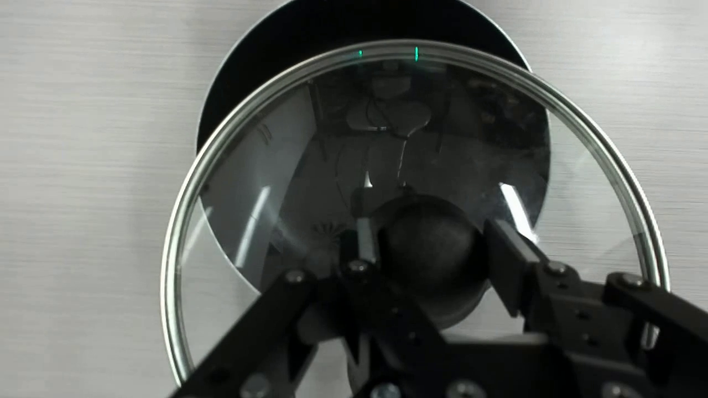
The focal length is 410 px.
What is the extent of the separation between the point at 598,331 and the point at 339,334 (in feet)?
0.224

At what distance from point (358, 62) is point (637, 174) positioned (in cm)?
31.2

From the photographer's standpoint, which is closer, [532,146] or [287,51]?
[532,146]

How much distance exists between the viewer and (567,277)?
122 millimetres

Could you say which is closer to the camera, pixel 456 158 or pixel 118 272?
pixel 456 158

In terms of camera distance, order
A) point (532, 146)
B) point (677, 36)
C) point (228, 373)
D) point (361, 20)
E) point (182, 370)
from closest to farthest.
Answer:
point (228, 373)
point (182, 370)
point (532, 146)
point (361, 20)
point (677, 36)

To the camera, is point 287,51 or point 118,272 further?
point 118,272

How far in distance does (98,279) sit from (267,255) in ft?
0.879

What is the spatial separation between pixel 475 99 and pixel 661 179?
0.276m

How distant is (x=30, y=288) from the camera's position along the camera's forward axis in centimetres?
39.5

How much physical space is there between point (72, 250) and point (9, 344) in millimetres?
121

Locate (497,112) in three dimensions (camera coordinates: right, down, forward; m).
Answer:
(0.078, -0.048, 0.223)

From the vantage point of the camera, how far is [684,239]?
1.280ft

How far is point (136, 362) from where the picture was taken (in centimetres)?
40.8

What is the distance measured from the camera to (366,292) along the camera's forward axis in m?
0.112

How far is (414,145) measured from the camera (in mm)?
220

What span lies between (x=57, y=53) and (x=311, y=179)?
1.019 feet

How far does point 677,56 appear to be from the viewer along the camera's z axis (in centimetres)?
36.9

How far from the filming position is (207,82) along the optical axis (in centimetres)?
37.0

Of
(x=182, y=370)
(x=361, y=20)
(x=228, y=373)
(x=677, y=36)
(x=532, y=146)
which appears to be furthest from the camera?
(x=677, y=36)

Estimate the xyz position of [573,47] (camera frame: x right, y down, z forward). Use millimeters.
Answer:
(198, -139, 368)

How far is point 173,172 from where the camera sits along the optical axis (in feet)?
1.247

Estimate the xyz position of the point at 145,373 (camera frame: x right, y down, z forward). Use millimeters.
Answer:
(-213, 175, 410)
